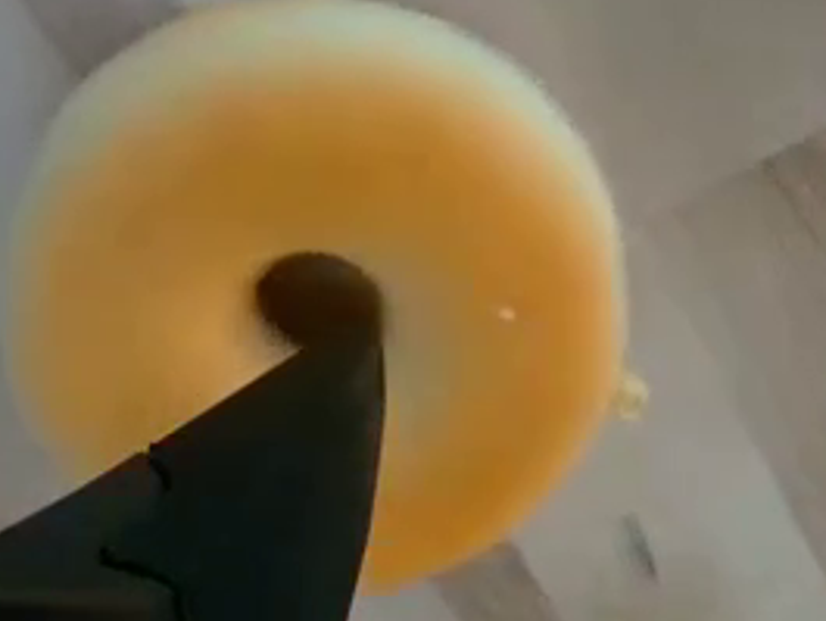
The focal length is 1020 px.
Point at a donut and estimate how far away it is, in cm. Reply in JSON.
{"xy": [303, 129], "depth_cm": 13.0}
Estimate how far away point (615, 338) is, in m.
0.15
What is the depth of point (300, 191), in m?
0.13
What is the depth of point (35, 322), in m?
0.14
